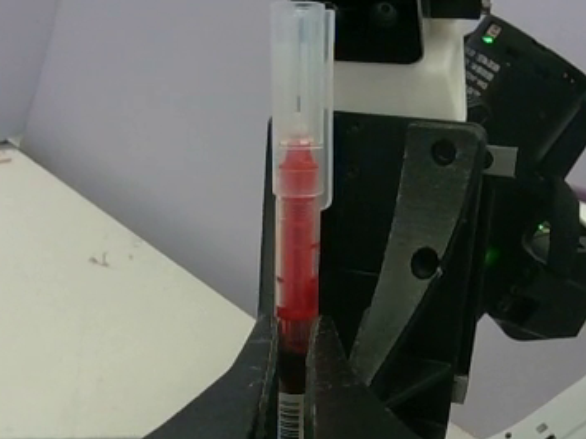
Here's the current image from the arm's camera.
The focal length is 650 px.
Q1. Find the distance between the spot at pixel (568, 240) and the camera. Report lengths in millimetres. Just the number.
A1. 294

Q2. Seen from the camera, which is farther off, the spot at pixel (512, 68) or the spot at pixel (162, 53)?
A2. spot at pixel (162, 53)

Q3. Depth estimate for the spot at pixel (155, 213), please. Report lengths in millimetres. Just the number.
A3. 930

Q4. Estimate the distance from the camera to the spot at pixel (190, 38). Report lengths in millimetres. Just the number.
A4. 862

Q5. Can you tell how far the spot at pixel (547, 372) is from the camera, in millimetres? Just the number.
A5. 733

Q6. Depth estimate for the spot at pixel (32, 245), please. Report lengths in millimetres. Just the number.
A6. 772

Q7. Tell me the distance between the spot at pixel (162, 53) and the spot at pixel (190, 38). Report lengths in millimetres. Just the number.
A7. 48

